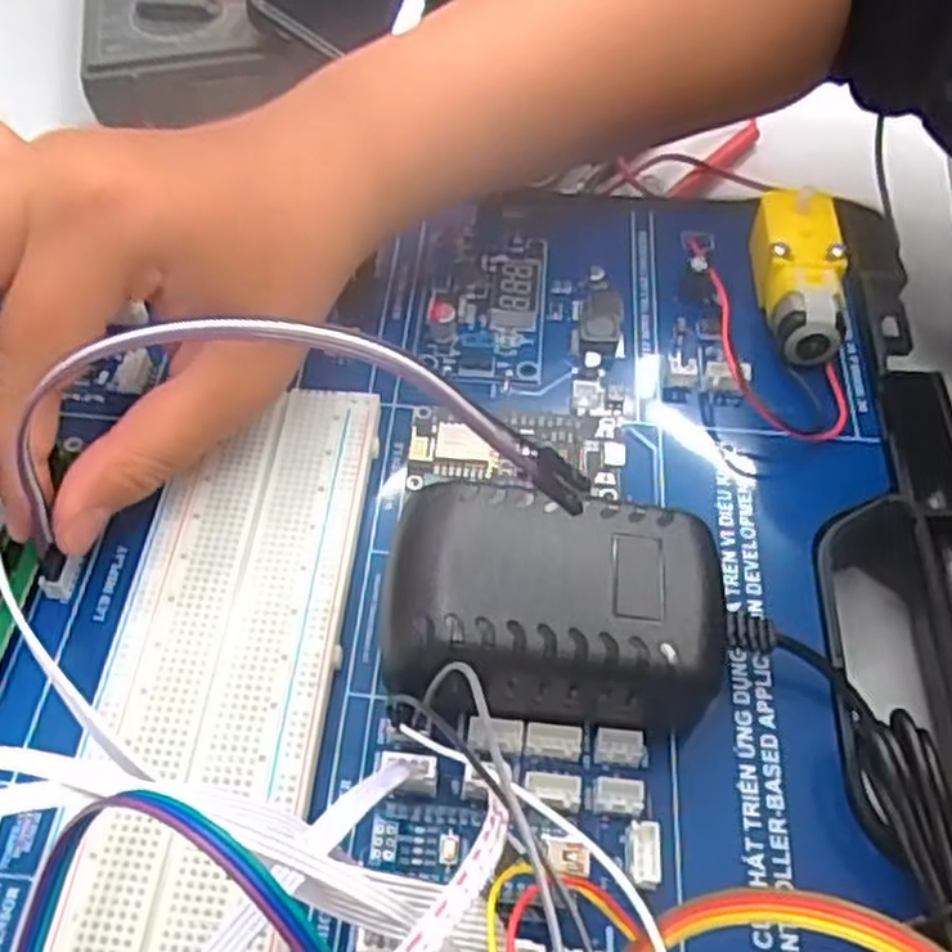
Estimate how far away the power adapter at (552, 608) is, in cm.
22.4
